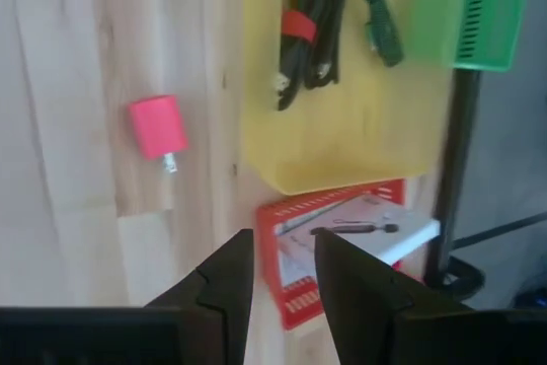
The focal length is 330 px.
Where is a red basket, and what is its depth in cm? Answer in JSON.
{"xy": [297, 298], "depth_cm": 33.0}
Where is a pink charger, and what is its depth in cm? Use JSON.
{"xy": [155, 112], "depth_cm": 22.5}
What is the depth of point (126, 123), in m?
0.249
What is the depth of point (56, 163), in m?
0.234
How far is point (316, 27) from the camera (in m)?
0.272
